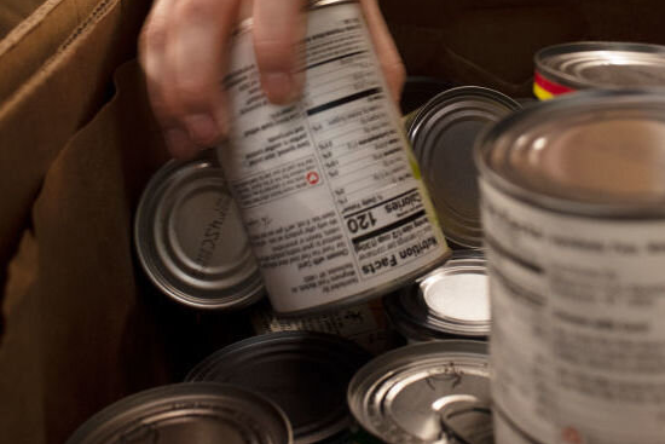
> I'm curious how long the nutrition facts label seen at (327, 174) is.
9.4 centimetres
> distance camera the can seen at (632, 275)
35.6 centimetres
